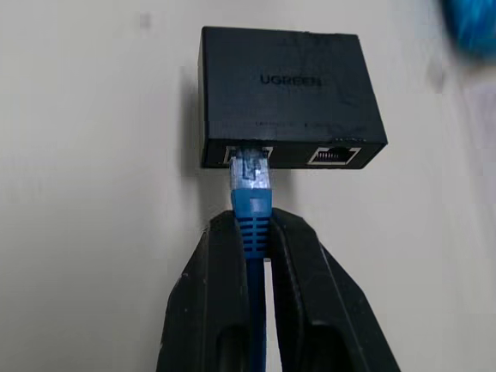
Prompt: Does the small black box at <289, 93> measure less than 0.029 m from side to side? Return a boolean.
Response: false

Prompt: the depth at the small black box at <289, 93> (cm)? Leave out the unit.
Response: 10.2

